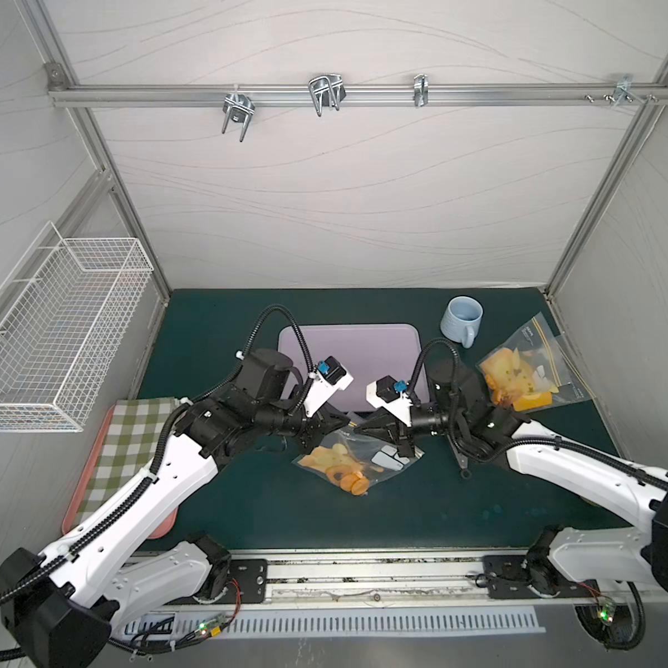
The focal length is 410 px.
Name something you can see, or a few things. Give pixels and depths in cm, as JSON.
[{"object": "clear resealable bag held", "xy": [551, 377], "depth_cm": 85.3}, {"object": "aluminium base rail", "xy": [378, 576], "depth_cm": 76.9}, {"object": "white wire basket", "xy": [40, 352], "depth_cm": 69.8}]
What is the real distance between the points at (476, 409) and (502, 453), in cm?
7.5
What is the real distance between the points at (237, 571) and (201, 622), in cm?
9.1
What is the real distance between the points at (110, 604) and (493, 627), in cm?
62.3
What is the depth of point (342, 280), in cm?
125.6
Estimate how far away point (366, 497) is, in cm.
86.5
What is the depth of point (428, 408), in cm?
67.4
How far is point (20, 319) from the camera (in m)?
0.67
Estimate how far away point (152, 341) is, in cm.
116.7
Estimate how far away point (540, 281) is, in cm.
126.5
